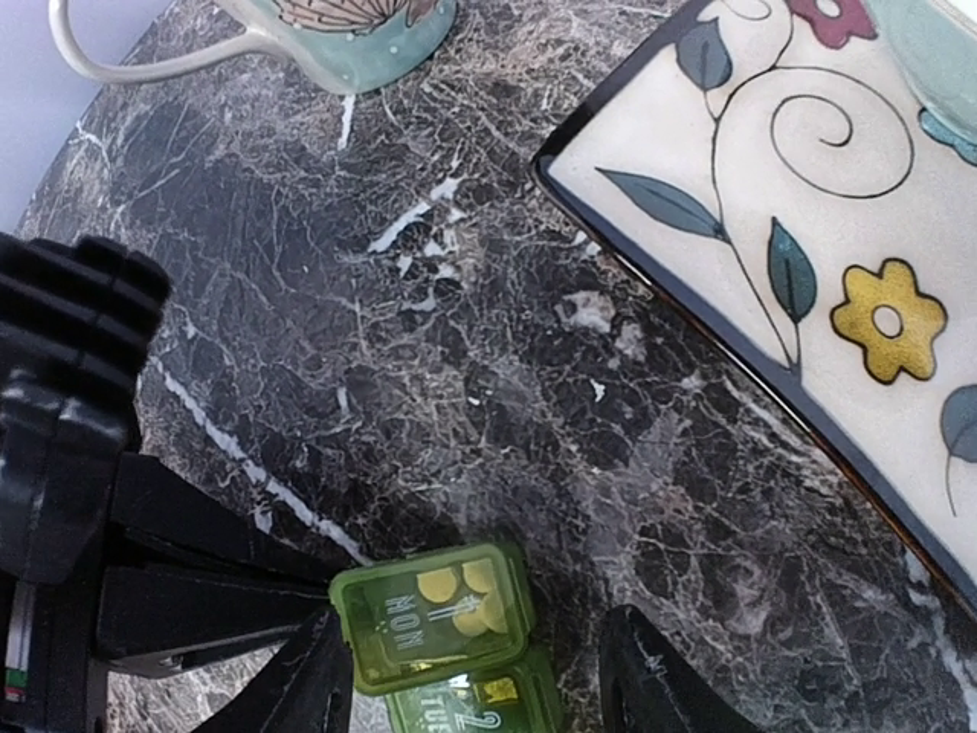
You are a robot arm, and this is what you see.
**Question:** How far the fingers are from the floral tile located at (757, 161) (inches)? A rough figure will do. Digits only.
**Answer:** 5

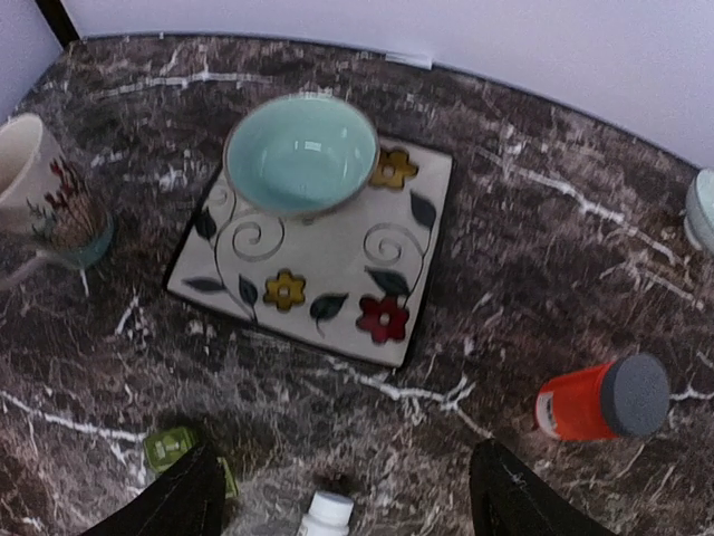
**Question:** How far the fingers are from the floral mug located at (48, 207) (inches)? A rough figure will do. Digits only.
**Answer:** 11

